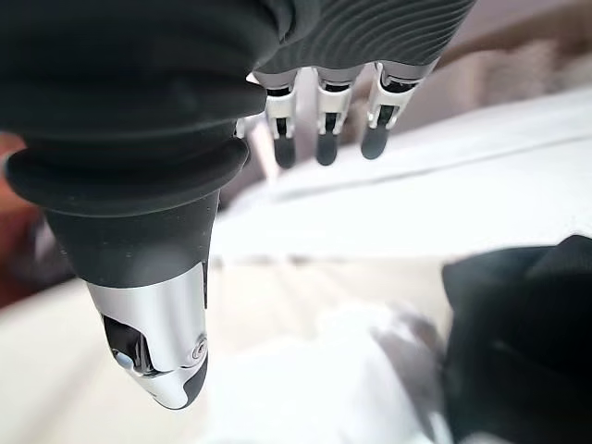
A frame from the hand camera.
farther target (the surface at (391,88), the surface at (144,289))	The surface at (391,88)
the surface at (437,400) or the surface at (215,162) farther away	The surface at (437,400)
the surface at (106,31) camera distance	4.0 cm
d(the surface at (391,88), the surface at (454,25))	4.5 cm
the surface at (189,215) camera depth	6.5 cm
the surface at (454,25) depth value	8.6 cm
